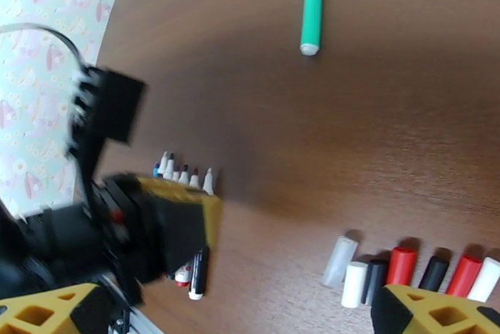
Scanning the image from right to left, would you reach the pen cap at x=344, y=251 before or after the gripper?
before
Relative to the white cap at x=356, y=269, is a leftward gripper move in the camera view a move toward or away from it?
away from
